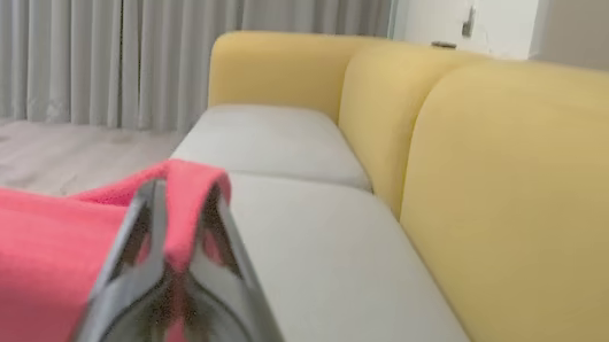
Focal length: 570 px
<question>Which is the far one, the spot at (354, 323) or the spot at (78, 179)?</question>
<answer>spot at (78, 179)</answer>
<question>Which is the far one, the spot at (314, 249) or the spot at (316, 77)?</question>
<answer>spot at (316, 77)</answer>
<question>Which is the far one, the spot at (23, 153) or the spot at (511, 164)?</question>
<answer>spot at (23, 153)</answer>
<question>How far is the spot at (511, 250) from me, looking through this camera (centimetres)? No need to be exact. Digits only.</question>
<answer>82</answer>
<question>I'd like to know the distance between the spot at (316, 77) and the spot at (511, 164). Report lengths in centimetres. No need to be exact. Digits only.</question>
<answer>178</answer>
